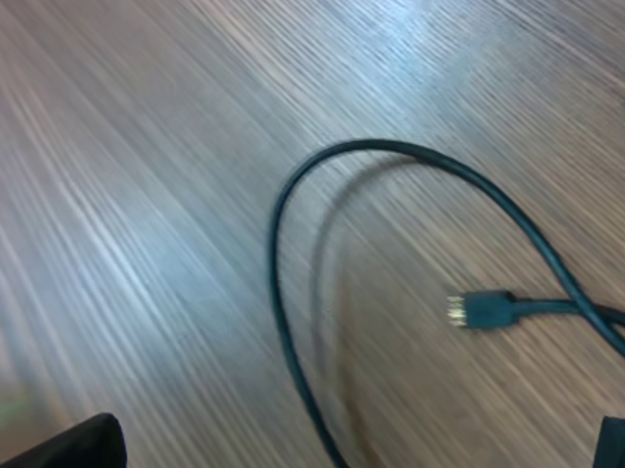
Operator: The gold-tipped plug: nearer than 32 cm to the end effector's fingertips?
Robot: yes
